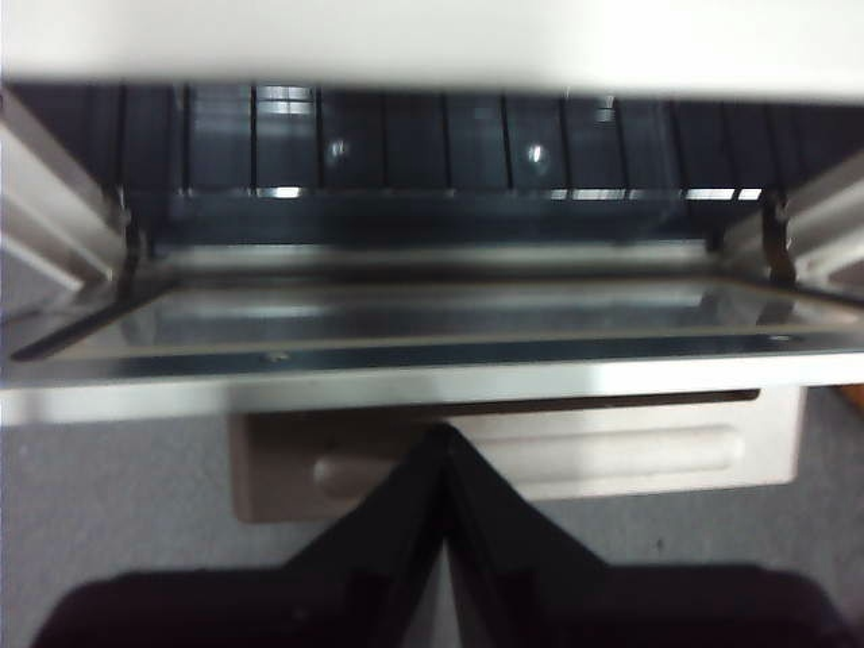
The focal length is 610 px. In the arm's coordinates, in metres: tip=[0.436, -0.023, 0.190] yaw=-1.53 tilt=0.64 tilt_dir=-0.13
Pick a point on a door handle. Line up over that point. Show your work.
Door handle: at (540, 452)
Spot straight below the gripper: (399, 484)
Gap right in the image ≈ 0.038 m
Gap up in the image ≈ 0.007 m
Image right, in the arm's axes = (cos(yaw), sin(yaw)) = (cos(-1.53), sin(-1.53)) = (0.041, -0.999)
Image up, in the arm's axes = (-sin(yaw), cos(yaw)) = (0.999, 0.041)
Move = gap right · image right + gap up · image up = 0.038 · (0.041, -0.999) + 0.007 · (0.999, 0.041) = (0.009, -0.038) m
New position = tip + move = (0.436, -0.023) + (0.009, -0.038) = (0.445, -0.061) m
Length of the move = √(0.009² + (-0.038)²) = 0.039 m
Lined up before the move (within 0.02 m)? 0.039 ≥ 0.02, so no
